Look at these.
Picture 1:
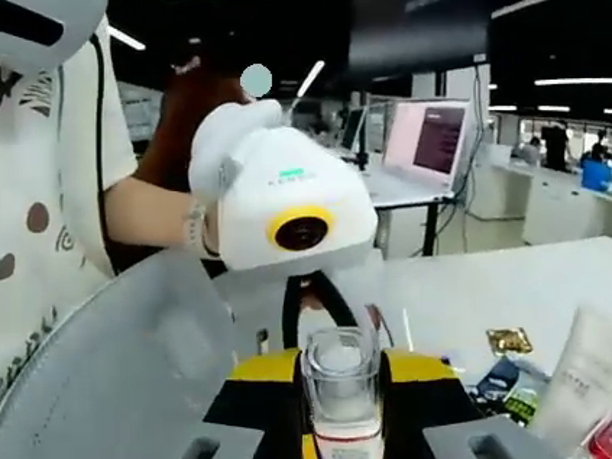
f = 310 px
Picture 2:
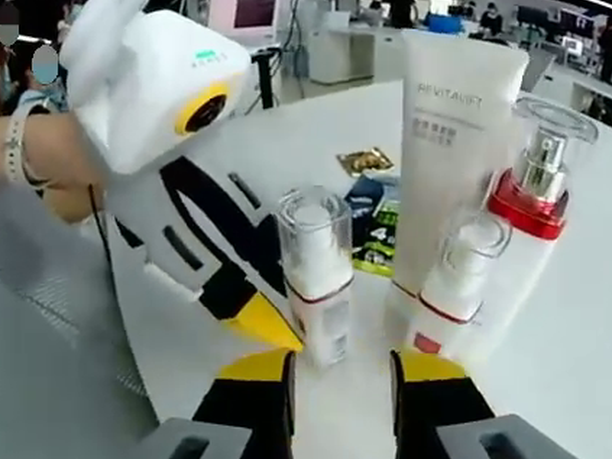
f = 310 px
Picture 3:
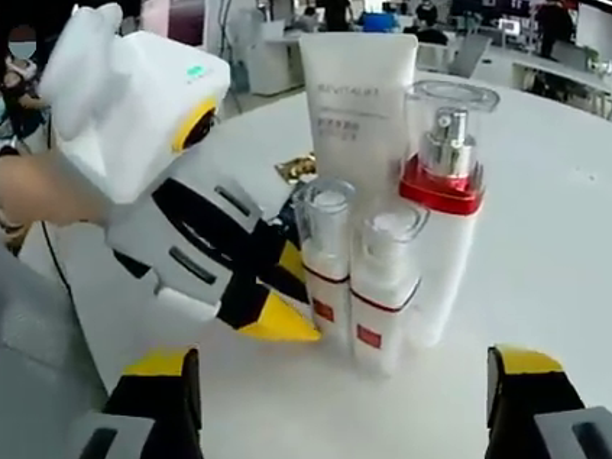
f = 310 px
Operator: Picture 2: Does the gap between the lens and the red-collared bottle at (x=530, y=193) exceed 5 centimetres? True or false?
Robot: True.
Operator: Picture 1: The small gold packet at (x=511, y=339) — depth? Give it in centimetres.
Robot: 35 centimetres.
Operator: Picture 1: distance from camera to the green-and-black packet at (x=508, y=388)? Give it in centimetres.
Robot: 26 centimetres.
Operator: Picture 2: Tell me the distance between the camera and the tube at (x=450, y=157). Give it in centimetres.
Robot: 13 centimetres.
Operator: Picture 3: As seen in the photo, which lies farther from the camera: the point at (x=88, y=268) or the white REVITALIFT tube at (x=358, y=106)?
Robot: The point at (x=88, y=268).
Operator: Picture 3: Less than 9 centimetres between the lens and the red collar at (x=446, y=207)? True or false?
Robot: False.
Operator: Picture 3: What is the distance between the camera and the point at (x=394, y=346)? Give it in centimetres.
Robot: 15 centimetres.
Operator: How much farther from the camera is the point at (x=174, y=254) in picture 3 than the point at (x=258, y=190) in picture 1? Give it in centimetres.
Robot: 2 centimetres.
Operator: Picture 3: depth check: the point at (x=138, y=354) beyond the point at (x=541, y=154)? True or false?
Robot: False.
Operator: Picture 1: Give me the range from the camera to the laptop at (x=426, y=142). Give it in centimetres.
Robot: 75 centimetres.
